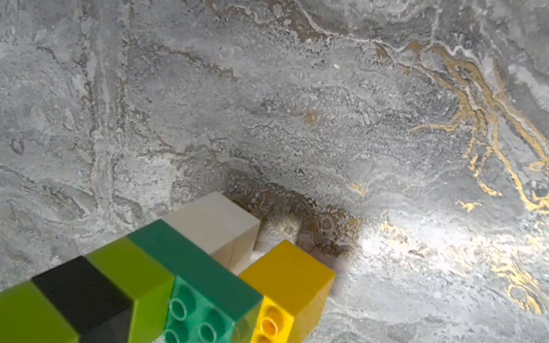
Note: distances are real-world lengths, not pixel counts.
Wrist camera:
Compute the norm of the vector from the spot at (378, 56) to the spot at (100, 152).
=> Approximately 7.7 in.
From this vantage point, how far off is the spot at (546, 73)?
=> Around 6.0 in.
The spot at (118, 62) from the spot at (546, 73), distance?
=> Roughly 9.0 in.
